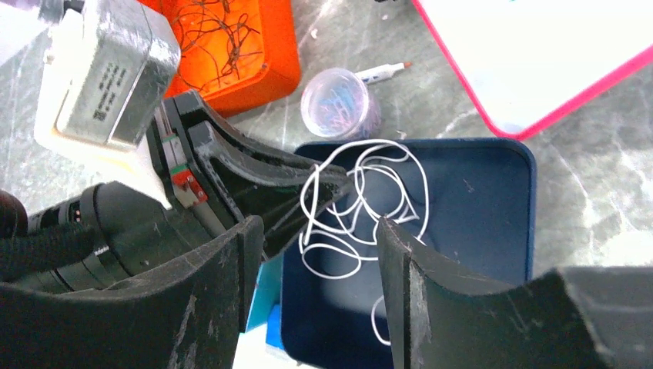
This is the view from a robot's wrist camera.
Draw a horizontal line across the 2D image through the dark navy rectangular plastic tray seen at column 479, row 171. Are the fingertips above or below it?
Below.
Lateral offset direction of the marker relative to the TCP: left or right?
Right.
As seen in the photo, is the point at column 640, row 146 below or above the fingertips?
Above.
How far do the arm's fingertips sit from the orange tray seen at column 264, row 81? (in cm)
21.2 centimetres.
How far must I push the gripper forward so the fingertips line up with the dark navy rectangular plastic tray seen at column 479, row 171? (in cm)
10.0 centimetres.
